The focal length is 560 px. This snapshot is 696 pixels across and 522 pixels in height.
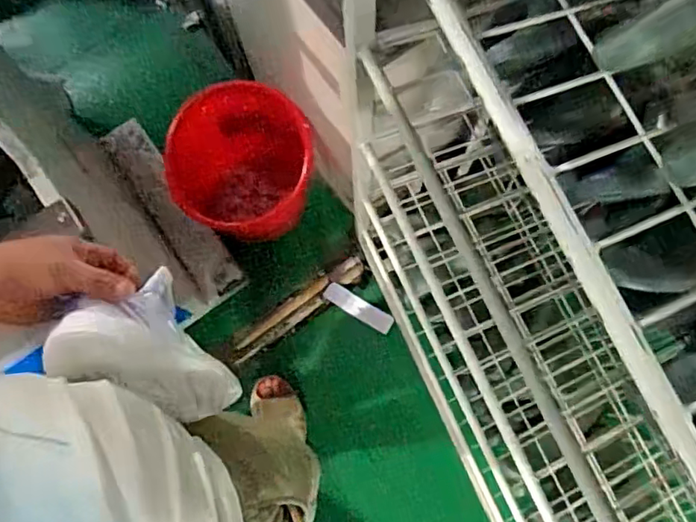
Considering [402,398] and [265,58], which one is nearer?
[402,398]

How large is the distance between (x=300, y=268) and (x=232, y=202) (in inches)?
10.39

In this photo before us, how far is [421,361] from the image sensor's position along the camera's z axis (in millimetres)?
1242

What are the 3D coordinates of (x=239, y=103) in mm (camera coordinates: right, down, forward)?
(-259, -375, 1355)

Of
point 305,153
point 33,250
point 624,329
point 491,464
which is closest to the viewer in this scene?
point 624,329

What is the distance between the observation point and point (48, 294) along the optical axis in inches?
20.55

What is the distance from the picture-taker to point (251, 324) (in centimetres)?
154.2

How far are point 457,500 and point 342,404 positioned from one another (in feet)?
1.259

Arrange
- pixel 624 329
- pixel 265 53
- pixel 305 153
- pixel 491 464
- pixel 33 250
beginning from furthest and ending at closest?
1. pixel 265 53
2. pixel 305 153
3. pixel 491 464
4. pixel 33 250
5. pixel 624 329

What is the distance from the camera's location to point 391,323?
1494 millimetres

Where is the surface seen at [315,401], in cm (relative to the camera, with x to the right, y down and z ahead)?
(-8.7, 38.4, 153.7)

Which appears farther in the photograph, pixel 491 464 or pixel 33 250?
pixel 491 464

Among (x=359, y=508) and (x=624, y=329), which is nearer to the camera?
(x=624, y=329)

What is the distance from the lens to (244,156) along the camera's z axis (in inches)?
58.30

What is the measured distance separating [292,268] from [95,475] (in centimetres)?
120.6

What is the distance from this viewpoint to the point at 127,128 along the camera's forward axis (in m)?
1.457

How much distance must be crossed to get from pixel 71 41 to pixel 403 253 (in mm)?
1213

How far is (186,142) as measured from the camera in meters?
1.442

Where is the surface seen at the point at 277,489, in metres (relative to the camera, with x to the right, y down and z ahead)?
(-0.081, 0.264, 0.650)

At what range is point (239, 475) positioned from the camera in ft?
2.023

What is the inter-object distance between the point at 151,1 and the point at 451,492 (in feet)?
4.994

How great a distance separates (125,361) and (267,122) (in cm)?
99.3

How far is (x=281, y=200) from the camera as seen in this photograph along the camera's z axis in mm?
1560
